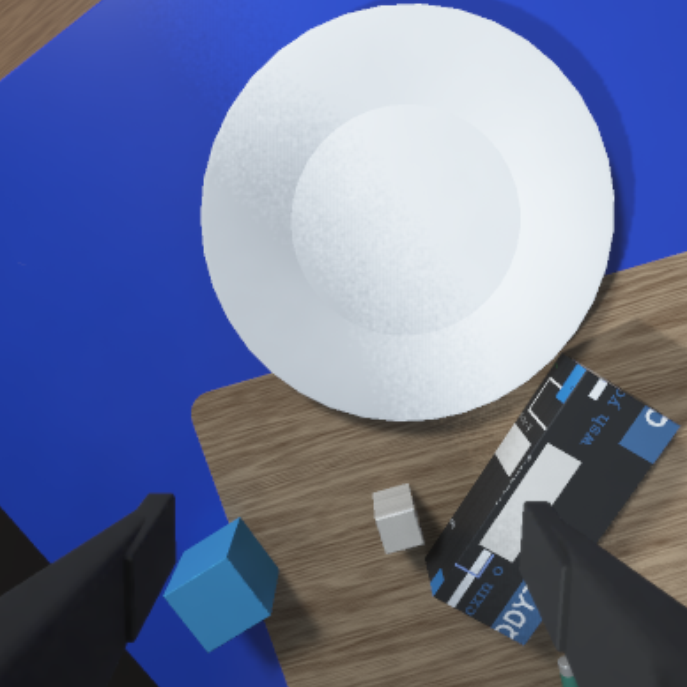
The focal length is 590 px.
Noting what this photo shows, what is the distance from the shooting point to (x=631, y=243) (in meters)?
0.37

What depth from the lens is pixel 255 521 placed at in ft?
1.36

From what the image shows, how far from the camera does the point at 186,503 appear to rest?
0.41 meters

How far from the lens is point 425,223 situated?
0.36 m

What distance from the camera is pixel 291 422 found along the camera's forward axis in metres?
0.40

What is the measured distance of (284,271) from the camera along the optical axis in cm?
36.6

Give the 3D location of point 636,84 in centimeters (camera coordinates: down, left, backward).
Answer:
(-15.8, -17.9, -34.4)

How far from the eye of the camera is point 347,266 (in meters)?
0.37

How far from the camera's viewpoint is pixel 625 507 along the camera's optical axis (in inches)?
16.13

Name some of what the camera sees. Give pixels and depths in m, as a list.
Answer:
- box (555,461): 0.357 m
- plate (408,213): 0.359 m
- block (397,519): 0.374 m
